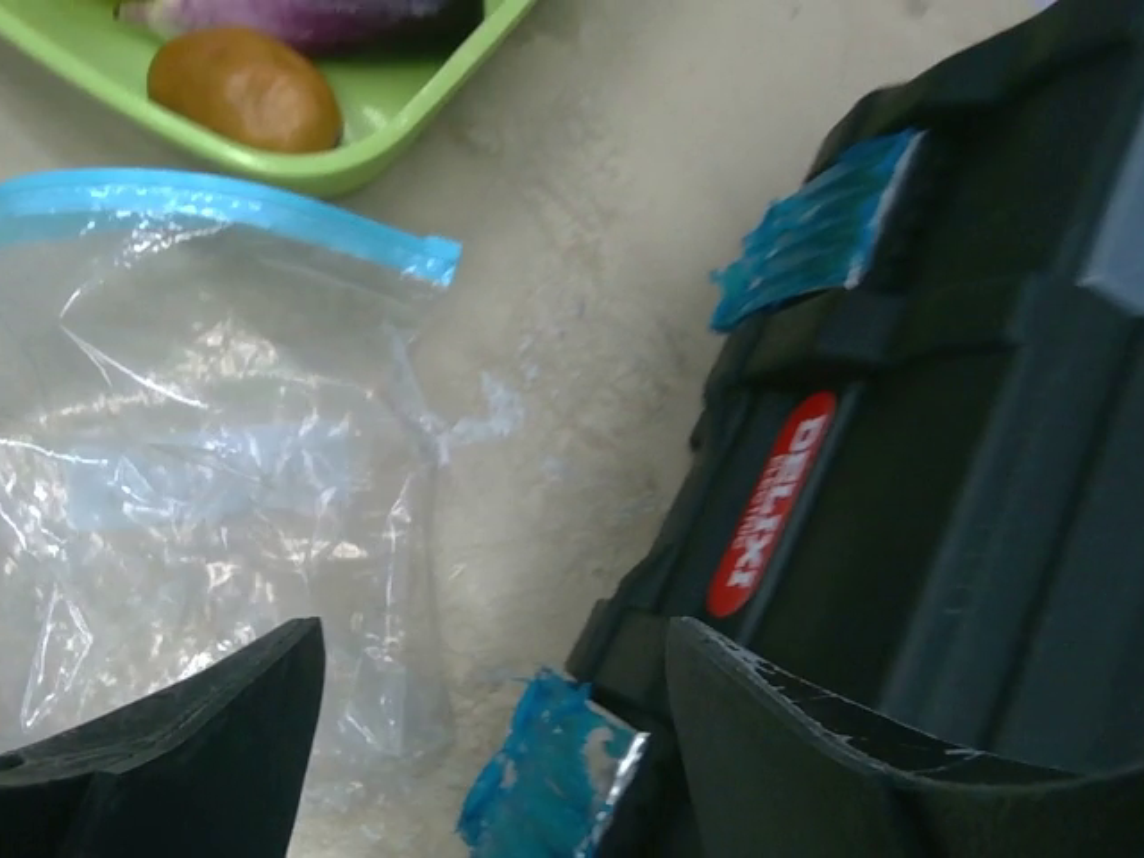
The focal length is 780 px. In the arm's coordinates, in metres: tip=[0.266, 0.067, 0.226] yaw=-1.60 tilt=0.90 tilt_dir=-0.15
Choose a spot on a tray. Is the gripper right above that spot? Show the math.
Tray: pixel (388, 79)
Spot straight below the gripper: (422, 590)
Offset right in the image ~ -0.022 m
Offset up in the image ~ 0.250 m
Image right, in the arm's axes = (cos(yaw), sin(yaw)) = (cos(-1.60), sin(-1.60)) = (-0.029, -1.000)
Image up, in the arm's axes = (-sin(yaw), cos(yaw)) = (1.000, -0.029)
Move = offset right * image right + offset up * image up = -0.022 * (-0.029, -1.000) + 0.250 * (1.000, -0.029) = (0.251, 0.015) m
New position = tip + move = (0.266, 0.067) + (0.251, 0.015) = (0.517, 0.082) m
Length of the move = sqrt(0.251**2 + 0.015**2) = 0.251 m
Lined up (within 0.02 m)? 0.251 >= 0.02, so no
